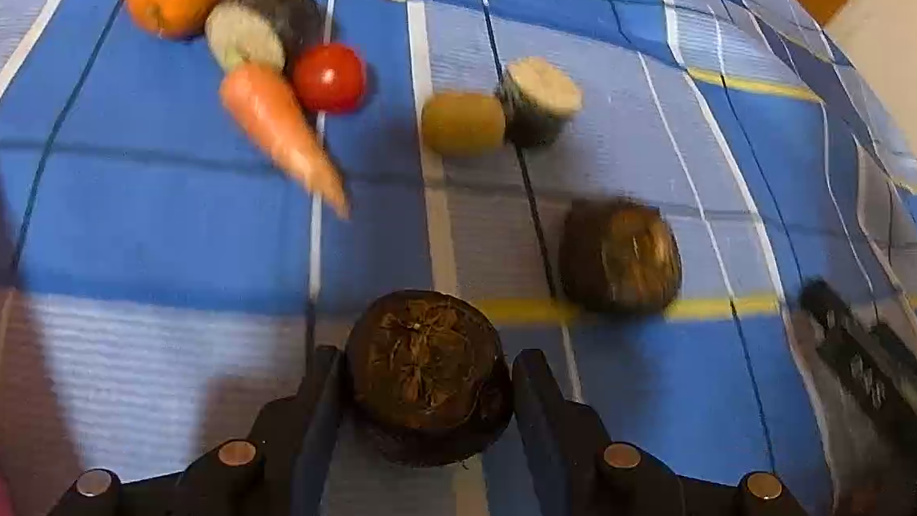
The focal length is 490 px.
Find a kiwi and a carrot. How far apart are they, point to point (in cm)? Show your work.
Kiwi: pixel (464, 122), depth ≈ 16.2 cm
Carrot: pixel (283, 129), depth ≈ 14.4 cm
Difference in the image plane ≈ 5.6 cm
Depth difference = 16.2 − 14.4 = 1.8 cm
Straight-line distance = √(difference in the image plane² + depth difference²) = √(5.6² + 1.8²) = 5.9 cm
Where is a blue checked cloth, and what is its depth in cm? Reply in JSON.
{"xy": [151, 193], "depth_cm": 13.3}
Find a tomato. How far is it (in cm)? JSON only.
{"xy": [329, 78], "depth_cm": 15.3}
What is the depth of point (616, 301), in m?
0.145
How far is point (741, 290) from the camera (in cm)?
18.5
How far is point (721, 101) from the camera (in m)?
0.259
